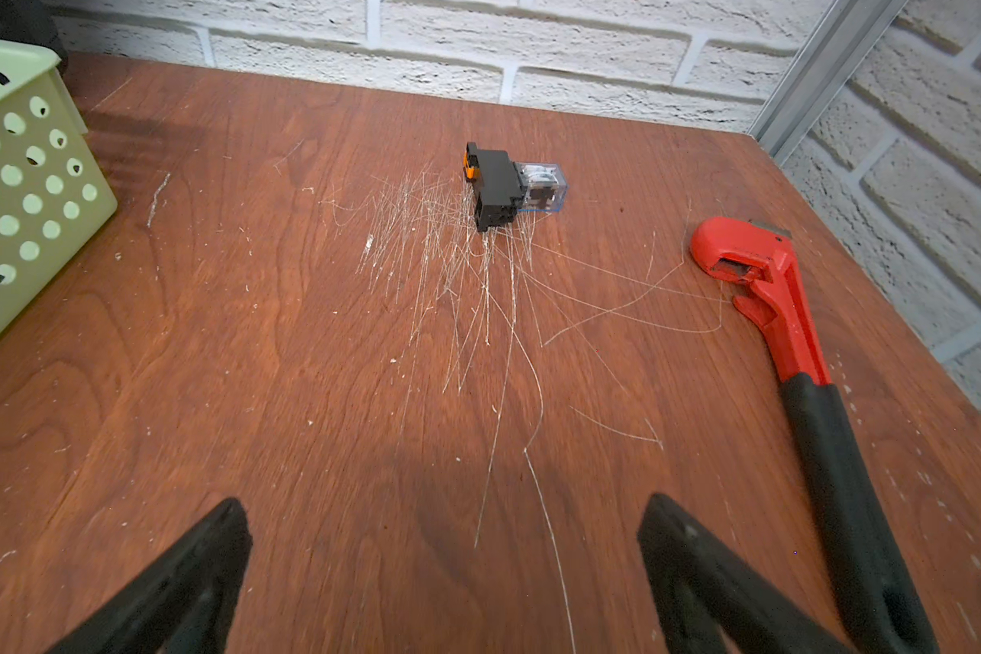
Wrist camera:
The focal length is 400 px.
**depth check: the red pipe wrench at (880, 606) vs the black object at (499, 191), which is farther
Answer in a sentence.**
Between the red pipe wrench at (880, 606) and the black object at (499, 191), the one lying at greater depth is the black object.

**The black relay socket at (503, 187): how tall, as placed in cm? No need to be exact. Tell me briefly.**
The black relay socket at (503, 187) stands 2 centimeters high.

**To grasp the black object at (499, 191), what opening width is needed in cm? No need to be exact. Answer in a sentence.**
The width across the black object at (499, 191) works out to 3 centimeters.

